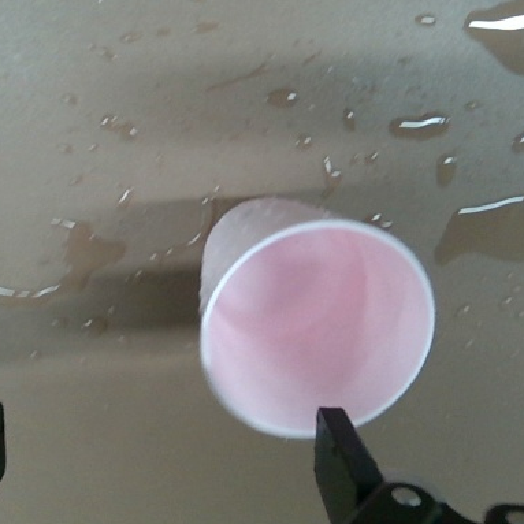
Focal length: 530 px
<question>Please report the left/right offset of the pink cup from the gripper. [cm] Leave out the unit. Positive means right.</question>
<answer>6.6</answer>
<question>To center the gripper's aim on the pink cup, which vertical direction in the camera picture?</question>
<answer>up</answer>
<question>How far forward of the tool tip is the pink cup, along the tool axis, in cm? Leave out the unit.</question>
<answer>7.6</answer>
